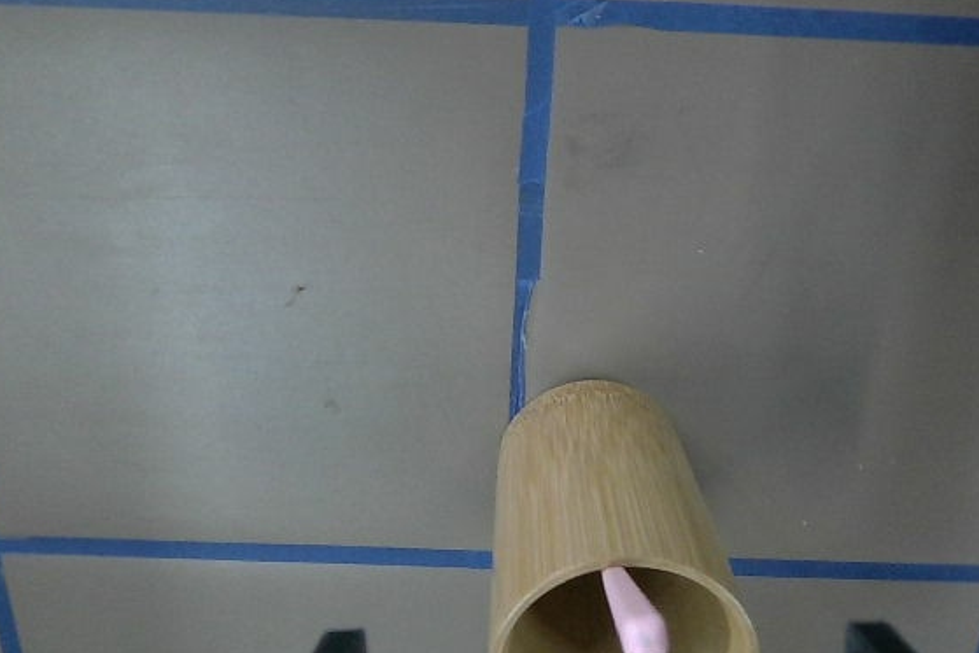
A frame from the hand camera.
Along where the gripper points, the separation between its tips and the bamboo cylinder at column 598, row 492 is 10.5 cm.
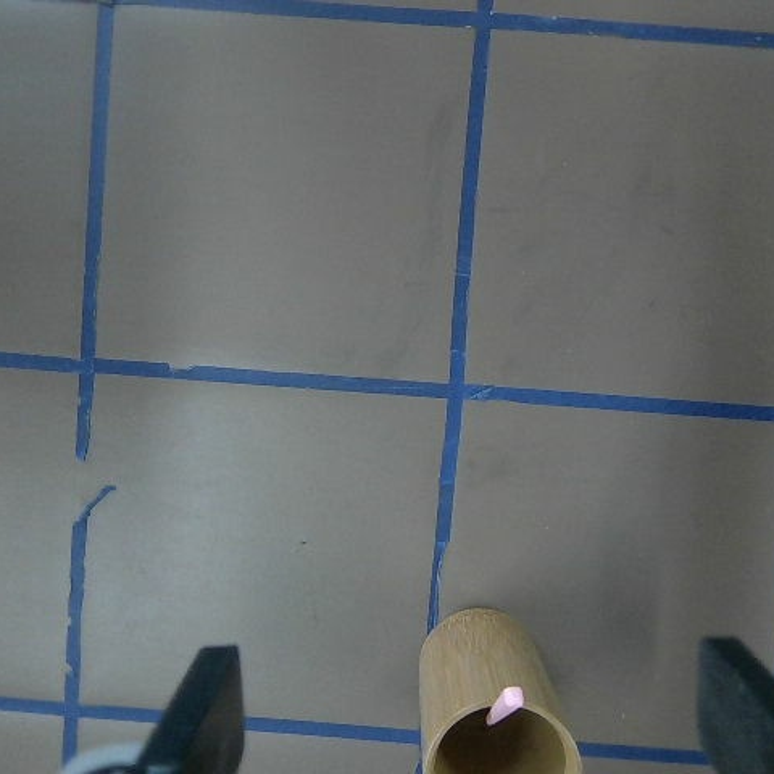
Along where the gripper points, the separation between its tips and the bamboo cylinder at column 479, row 653 is 26.6 cm.
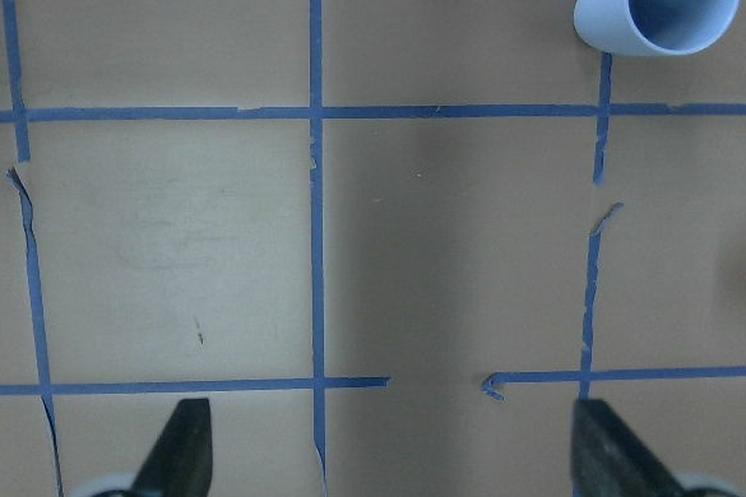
Along where the gripper points, the separation between its tips and the pale blue cup at column 665, row 1 is 30.9 cm.
